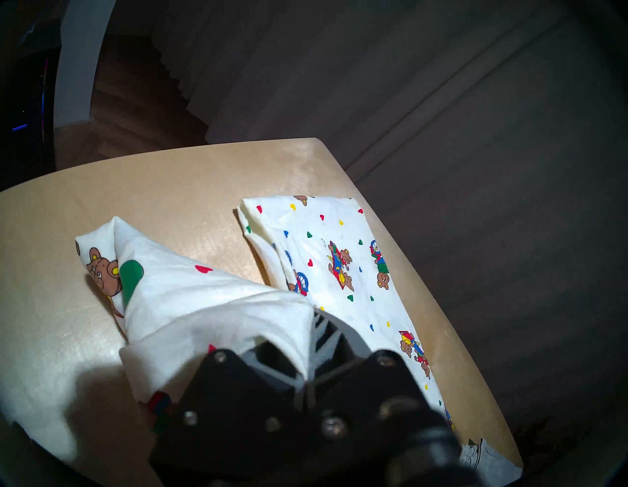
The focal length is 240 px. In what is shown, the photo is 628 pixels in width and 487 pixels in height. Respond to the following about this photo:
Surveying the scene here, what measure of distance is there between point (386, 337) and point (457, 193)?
2.428ft

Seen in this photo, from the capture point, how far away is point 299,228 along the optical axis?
0.996ft

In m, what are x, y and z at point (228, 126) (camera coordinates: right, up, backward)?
(-0.436, 0.624, -1.235)

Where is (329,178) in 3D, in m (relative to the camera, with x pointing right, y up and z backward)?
(0.039, 0.119, -0.446)

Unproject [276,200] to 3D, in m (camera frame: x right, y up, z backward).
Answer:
(-0.040, 0.051, -0.289)

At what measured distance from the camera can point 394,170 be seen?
91.5 centimetres

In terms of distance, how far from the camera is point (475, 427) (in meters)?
0.381

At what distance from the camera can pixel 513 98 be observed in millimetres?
613

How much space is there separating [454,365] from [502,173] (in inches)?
26.26

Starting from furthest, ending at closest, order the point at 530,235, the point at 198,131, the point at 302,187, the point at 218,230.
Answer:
the point at 198,131 > the point at 530,235 > the point at 302,187 > the point at 218,230

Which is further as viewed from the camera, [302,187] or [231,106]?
[231,106]

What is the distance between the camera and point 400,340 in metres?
0.336

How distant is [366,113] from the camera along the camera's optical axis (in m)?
0.873

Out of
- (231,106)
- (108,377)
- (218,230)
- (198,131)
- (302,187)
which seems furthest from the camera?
(198,131)

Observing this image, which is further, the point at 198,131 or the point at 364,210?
the point at 198,131

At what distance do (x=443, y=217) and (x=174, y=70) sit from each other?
69.38 inches

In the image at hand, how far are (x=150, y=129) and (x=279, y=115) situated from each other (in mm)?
712

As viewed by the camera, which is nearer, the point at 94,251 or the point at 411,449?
the point at 411,449

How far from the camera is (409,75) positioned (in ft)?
2.451

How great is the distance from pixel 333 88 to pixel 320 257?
86.1 cm

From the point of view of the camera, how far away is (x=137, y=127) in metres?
1.102

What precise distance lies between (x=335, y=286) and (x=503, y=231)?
828 mm

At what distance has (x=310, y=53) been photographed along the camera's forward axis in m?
0.872
